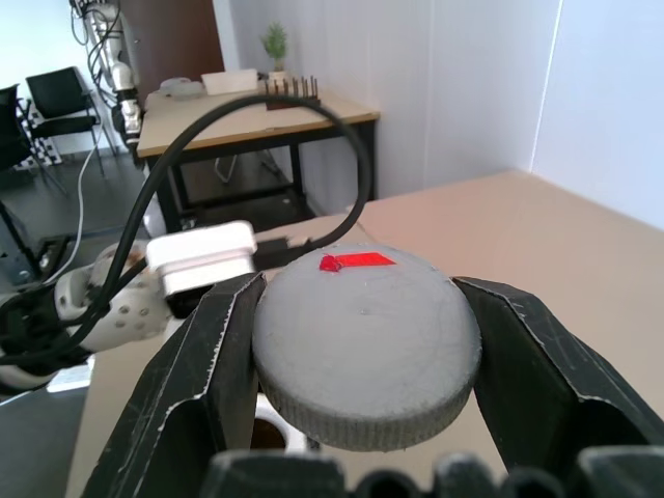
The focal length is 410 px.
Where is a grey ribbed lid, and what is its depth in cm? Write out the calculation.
Pixel: (367, 352)
Edges: (253, 347), (479, 347)
Size in pixels = 479 - 253 = 226 px
Physical size ≈ 4.5 cm
Depth = focal length × physical size / size in pixels = 410 × 4.5 / 226 = 8.2 cm
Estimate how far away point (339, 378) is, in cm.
7.4
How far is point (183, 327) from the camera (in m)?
0.07
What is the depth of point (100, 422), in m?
0.39
